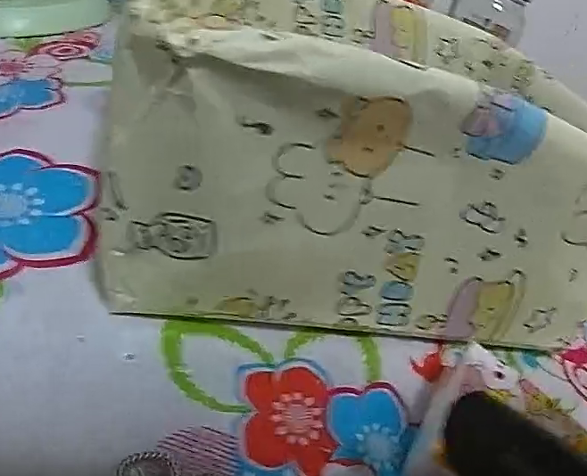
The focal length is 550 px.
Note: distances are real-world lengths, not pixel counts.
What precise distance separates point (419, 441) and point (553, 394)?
0.093m

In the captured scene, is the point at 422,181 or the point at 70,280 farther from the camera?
the point at 70,280

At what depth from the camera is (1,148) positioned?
0.241 m

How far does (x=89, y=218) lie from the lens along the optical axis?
210 millimetres

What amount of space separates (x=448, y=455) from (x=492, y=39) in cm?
25.6

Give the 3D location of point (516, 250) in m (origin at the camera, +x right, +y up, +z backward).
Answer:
(0.077, -0.001, -0.178)

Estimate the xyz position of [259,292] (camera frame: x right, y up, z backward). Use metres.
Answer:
(-0.011, -0.017, -0.170)

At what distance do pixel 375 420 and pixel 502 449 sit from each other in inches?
2.94

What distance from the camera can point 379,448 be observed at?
0.161 m

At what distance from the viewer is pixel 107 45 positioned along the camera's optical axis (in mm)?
404

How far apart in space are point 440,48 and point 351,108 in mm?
185

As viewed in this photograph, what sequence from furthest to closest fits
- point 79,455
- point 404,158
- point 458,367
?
point 458,367 → point 404,158 → point 79,455

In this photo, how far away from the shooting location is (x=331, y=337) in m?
0.193

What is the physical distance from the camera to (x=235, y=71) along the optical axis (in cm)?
12.1

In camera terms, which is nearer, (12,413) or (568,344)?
(12,413)

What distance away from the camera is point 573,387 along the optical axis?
8.65 inches

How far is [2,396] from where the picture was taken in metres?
0.134

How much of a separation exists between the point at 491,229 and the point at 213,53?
10.4 centimetres

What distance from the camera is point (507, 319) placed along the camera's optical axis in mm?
202

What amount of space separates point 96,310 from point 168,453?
0.058 meters

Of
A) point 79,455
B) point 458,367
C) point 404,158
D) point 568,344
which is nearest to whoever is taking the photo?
point 79,455

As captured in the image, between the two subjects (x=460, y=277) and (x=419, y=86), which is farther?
(x=460, y=277)

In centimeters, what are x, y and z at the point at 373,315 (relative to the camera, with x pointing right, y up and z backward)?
(2.8, -2.6, -18.8)
